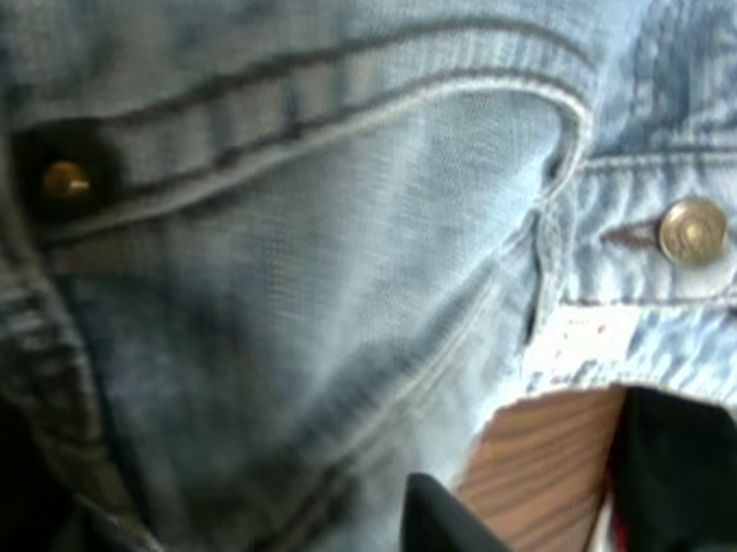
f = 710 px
Query: From where this photo was taken, how far away is point (x=38, y=422)? Report lengths in m.
Result: Around 0.078 m.
Query: Of point (x=709, y=522) and point (x=229, y=529), which has the smaller depth?
Result: That would be point (x=229, y=529).
Query: distance from camera to point (x=211, y=346)? Report lengths in m.
Result: 0.085 m, roughly.
Query: Where along the depth axis is point (x=379, y=520), counting from the camera? Report lengths in m.
Result: Looks like 0.104 m.
